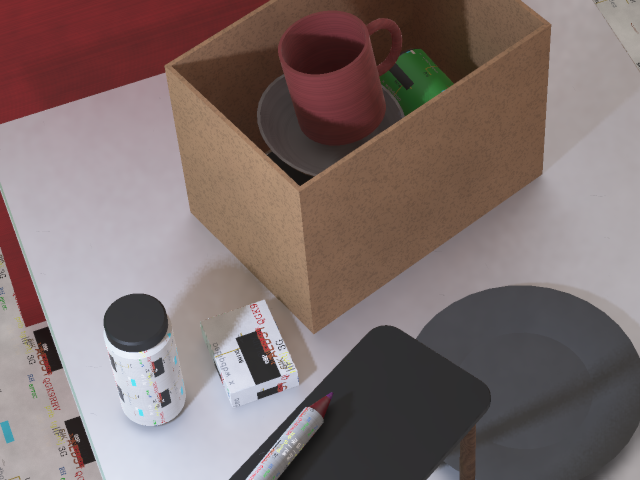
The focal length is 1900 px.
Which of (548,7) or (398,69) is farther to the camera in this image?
(548,7)

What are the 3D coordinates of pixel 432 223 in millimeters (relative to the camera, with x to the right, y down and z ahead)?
(109, -16, 1853)

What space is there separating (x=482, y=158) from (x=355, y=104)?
15.4cm

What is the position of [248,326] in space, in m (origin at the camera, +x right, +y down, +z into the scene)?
(-0.068, 0.082, 1.814)

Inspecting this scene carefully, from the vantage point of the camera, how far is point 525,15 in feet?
5.857

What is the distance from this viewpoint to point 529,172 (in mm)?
1919

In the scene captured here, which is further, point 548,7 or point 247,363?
point 548,7

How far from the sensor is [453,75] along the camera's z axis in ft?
6.459

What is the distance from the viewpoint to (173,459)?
1.760 m

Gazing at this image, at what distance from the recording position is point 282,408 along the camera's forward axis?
70.36 inches

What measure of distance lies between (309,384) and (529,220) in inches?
11.37

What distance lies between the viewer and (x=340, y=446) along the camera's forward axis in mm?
1491

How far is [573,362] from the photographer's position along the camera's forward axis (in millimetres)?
1795

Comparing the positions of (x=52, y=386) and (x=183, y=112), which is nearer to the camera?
(x=183, y=112)

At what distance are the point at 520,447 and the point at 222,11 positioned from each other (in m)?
0.878

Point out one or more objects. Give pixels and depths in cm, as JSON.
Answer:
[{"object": "jar", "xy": [144, 359], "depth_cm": 168.9}, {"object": "mug", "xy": [344, 91], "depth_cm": 174.2}]

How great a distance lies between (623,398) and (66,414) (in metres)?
1.106

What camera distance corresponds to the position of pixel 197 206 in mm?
1908
